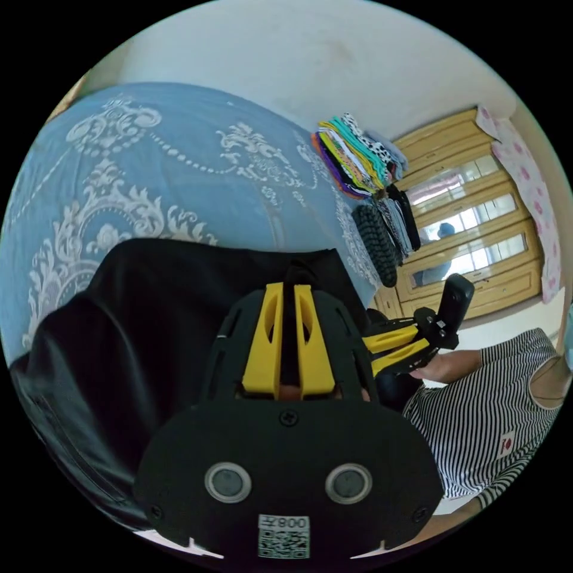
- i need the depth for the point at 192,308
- 21.2 cm
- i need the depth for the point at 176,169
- 24.7 cm
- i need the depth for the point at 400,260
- 107.0 cm
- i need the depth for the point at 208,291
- 23.2 cm
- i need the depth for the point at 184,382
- 18.4 cm
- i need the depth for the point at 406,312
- 181.0 cm
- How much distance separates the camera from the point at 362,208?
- 74.7 cm
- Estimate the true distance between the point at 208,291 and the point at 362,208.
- 83.5 cm
